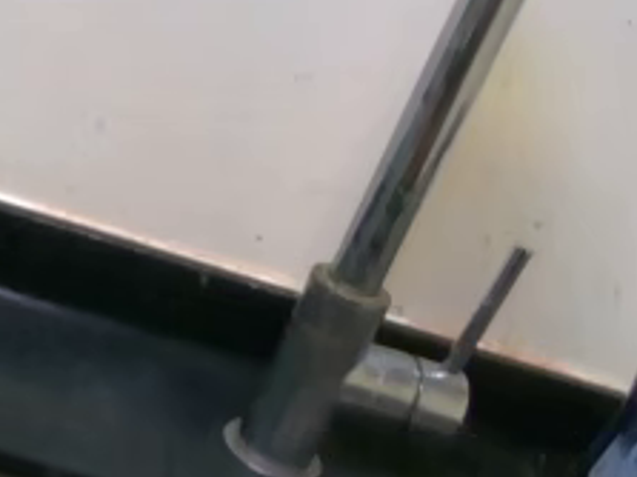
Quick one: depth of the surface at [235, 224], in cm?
48.5 cm

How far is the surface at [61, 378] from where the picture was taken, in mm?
408 mm

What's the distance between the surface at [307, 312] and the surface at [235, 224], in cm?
10.9 cm

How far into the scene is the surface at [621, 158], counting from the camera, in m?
0.511 m

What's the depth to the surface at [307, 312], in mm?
390 mm

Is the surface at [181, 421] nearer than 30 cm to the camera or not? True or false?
false

